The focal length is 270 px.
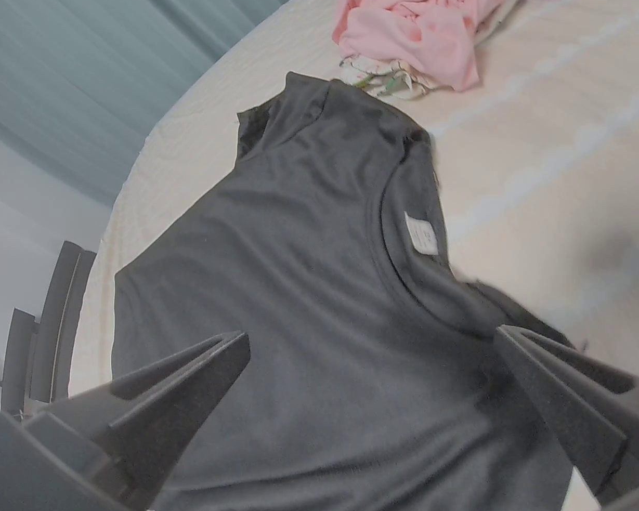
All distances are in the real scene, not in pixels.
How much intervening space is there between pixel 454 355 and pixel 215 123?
1.974 ft

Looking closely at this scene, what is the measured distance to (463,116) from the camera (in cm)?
17.0

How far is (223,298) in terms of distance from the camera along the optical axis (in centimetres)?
27.4

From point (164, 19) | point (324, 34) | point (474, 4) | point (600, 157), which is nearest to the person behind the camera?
point (600, 157)

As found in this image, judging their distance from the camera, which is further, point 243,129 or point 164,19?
point 164,19

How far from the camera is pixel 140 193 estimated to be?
29.67 inches

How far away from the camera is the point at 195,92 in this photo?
3.020ft

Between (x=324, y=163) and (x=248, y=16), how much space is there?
1431 millimetres

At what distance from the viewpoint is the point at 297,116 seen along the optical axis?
0.993 feet

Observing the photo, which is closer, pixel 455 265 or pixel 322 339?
pixel 455 265

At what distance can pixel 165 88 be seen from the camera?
1.34m

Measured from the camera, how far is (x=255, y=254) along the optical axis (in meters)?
0.26

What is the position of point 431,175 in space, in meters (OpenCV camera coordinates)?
(0.077, -0.054, 0.169)

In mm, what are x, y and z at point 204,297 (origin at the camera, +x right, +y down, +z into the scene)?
(-128, 49, 298)

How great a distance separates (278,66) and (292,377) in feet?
1.72

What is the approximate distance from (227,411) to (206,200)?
27.4 centimetres

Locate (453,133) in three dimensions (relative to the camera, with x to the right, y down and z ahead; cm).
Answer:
(10.0, -8.9, 17.1)

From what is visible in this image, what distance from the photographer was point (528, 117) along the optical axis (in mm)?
135

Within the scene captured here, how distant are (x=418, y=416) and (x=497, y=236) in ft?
0.36

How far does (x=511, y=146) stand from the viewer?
5.52 inches

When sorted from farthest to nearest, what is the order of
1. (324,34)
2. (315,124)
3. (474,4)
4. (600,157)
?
(324,34) > (315,124) > (474,4) > (600,157)

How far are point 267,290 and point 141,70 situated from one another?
1.77m

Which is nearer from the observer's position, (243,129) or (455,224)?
(455,224)
